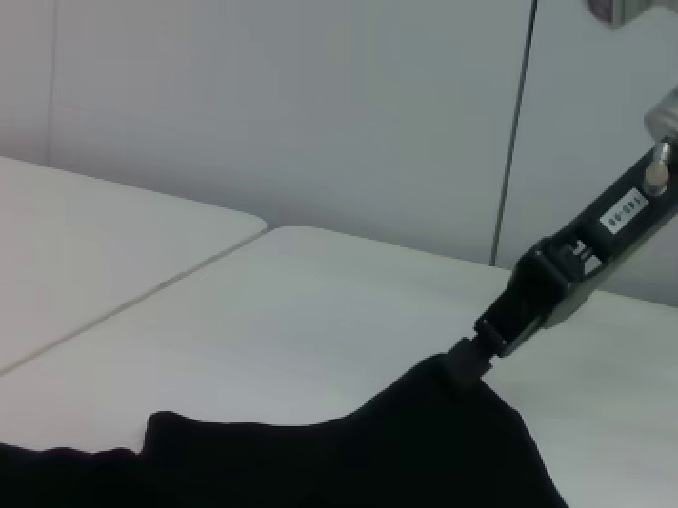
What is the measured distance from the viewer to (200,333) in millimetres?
646

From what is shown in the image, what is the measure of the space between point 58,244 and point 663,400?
1.286ft

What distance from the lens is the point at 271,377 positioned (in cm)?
60.0

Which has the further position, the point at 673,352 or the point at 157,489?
the point at 673,352

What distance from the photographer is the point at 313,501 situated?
18.71 inches

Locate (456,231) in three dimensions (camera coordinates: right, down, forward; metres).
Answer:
(0.087, -0.017, 0.858)

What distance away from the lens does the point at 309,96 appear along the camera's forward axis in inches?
34.33

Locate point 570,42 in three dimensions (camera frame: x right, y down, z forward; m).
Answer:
(0.160, -0.147, 0.793)

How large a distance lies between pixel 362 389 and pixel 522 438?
95 mm

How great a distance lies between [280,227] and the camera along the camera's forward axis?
0.861 meters

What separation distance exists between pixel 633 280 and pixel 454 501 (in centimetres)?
37.2

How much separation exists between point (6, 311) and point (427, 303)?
25.2cm

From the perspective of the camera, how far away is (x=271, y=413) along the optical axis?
0.561 meters

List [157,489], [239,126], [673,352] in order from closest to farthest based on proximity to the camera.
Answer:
[157,489] → [673,352] → [239,126]

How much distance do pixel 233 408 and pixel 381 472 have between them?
95 mm

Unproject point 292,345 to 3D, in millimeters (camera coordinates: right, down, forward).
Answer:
(-26, 50, 645)

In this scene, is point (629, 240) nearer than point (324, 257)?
Yes

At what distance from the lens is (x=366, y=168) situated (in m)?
0.871

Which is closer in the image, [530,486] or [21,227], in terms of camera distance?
[530,486]

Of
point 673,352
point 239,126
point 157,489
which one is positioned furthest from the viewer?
point 239,126

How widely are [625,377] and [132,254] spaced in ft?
1.062

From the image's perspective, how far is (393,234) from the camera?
875mm

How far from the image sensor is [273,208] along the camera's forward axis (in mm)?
906
